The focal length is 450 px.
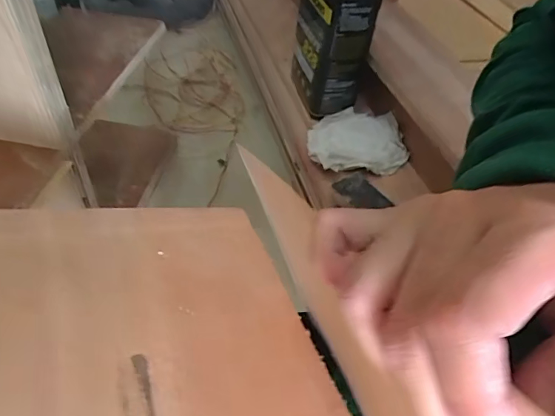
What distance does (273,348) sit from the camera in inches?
13.37

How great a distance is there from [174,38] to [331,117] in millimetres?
671

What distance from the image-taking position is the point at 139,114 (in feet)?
3.795

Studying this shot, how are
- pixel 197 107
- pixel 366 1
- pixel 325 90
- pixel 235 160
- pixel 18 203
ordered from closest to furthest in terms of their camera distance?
pixel 18 203 < pixel 366 1 < pixel 325 90 < pixel 235 160 < pixel 197 107

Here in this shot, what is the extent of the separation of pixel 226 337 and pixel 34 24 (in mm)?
401

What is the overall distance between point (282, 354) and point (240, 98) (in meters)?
0.927

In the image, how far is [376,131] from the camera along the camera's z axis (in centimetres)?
81.2

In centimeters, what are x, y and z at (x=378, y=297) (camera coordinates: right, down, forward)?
(3.1, 2.7, 13.8)

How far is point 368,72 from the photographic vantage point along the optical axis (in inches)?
31.61

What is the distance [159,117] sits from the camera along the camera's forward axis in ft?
3.724

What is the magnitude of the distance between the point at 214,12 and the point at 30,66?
1.134 meters

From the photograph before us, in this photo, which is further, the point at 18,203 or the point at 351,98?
the point at 351,98

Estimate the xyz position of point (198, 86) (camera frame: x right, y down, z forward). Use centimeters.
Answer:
(-21.4, -32.8, 121.8)

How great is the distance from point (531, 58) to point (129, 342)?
320 mm

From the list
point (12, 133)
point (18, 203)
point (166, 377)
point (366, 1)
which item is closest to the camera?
point (166, 377)

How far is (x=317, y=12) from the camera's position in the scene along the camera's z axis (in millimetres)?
744

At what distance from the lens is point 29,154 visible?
22.26 inches

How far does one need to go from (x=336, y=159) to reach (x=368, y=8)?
0.793ft

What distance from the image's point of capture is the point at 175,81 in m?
1.212

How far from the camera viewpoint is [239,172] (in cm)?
100.3

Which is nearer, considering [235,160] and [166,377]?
[166,377]

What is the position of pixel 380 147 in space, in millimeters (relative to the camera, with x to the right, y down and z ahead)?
(182, -106, 792)

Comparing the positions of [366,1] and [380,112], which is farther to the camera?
[380,112]
